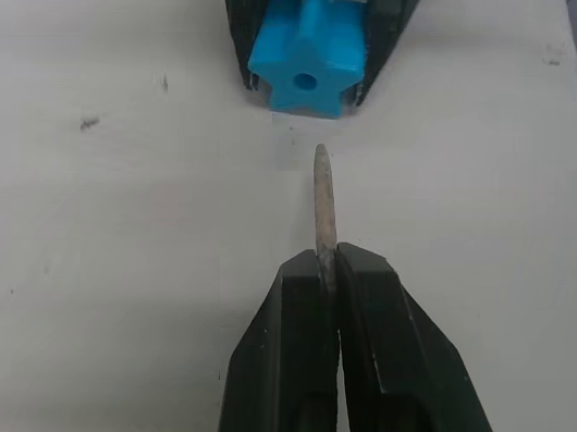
the spot at 78,124 distance to camera = 14.4 centimeters.
the spot at 243,206 distance to camera = 13.1 centimeters.
the spot at 218,264 distance to camera = 12.2 centimeters.
the spot at 364,287 distance to camera = 7.2 centimeters.
the spot at 370,59 distance to camera = 12.9 centimeters.
the spot at 326,11 distance to camera = 12.1 centimeters.
viewer distance to the spot at 359,284 = 7.2 centimeters.
estimated 3D distance, the spot at 359,284 to the spot at 326,11 = 8.5 centimeters.
